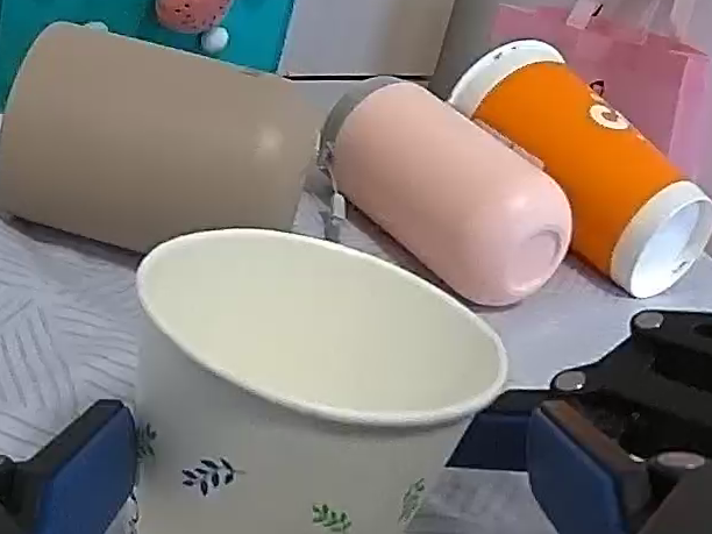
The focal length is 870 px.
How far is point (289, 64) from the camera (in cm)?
114.4
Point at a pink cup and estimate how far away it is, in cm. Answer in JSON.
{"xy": [439, 182], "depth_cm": 34.3}
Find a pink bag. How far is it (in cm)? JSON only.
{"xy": [646, 65], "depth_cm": 91.2}
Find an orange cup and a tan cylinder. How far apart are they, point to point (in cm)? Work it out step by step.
Orange cup: at (639, 213), depth ≈ 37.6 cm
Tan cylinder: at (135, 144), depth ≈ 28.4 cm
Offset across the image ≈ 20.6 cm
Depth offset = 37.6 − 28.4 = 9.2 cm
Total distance = √(offset across the image² + depth offset²) = √(20.6² + 9.2²) = 22.6 cm
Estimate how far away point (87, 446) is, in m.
0.122
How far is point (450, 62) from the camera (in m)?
1.290
